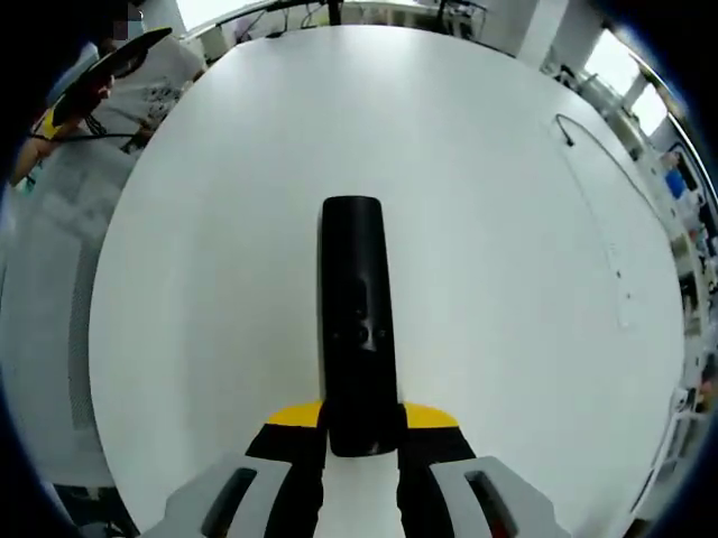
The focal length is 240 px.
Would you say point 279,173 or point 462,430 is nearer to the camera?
point 462,430

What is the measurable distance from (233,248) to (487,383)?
0.622ft

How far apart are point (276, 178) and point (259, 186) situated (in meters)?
0.014

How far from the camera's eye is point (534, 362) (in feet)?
0.419

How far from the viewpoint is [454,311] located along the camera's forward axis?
13.7cm

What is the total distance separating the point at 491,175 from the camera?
164 mm

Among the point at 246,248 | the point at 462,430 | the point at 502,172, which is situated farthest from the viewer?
the point at 502,172

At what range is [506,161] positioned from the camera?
0.170m

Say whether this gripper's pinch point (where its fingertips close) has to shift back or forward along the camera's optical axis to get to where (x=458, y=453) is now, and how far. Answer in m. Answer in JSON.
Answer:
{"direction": "back", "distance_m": 0.068}

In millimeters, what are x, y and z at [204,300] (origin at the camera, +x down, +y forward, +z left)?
(7, 137, 105)

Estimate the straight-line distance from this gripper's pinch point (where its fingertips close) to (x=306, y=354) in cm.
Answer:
4.6

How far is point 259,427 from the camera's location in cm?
11.8

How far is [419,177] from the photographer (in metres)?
0.160

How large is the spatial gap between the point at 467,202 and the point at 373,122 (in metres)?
0.112

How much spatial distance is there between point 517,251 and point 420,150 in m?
0.112

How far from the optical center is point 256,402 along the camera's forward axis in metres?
0.122

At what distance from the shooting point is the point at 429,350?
0.131m

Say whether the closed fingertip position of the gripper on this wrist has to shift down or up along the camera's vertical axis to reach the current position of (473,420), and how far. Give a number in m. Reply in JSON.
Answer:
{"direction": "down", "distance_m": 0.027}

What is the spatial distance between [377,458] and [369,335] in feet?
0.256

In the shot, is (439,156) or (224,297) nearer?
(224,297)

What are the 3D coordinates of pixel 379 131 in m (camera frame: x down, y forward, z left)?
(-0.138, 0.173, -0.017)

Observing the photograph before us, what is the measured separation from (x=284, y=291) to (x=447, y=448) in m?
0.119

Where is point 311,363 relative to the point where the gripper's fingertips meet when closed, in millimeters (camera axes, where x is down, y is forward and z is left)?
(-13, 1, 39)

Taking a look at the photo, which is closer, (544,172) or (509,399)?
(509,399)

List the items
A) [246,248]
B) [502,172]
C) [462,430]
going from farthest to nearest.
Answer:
[502,172] > [246,248] > [462,430]

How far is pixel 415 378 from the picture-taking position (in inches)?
5.01

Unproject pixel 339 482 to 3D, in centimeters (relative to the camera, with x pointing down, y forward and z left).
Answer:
(11.8, 11.0, 1.3)
